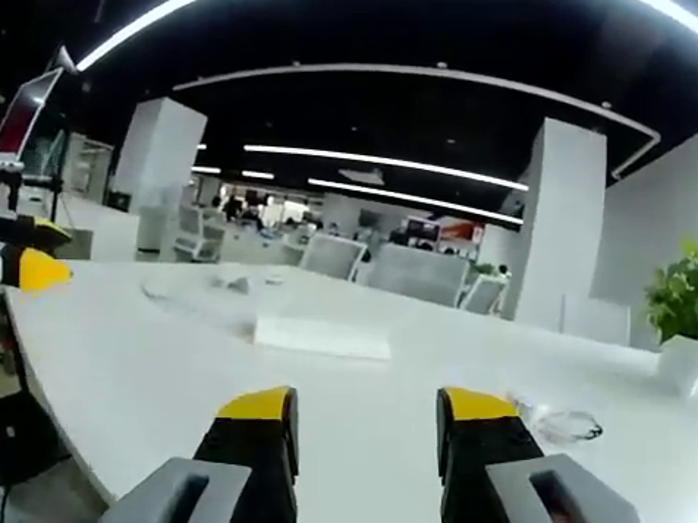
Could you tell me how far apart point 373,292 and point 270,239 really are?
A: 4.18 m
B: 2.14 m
B
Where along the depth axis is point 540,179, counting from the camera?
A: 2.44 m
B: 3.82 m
A
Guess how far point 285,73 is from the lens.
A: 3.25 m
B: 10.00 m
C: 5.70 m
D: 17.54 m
A
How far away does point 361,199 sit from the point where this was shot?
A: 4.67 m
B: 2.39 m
A
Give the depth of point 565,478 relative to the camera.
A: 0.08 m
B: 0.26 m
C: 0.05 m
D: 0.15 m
C
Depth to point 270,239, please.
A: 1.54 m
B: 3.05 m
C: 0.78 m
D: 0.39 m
B
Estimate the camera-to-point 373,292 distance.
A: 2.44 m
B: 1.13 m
B
